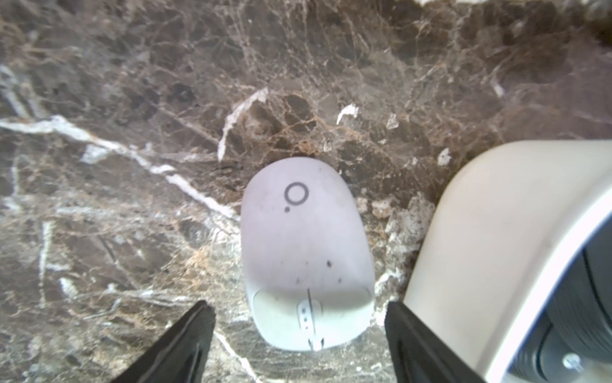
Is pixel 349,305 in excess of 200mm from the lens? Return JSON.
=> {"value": false}
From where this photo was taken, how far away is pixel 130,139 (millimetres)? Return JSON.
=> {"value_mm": 105}
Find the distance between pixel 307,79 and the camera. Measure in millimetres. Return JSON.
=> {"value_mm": 104}
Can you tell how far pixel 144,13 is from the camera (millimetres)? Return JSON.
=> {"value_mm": 92}
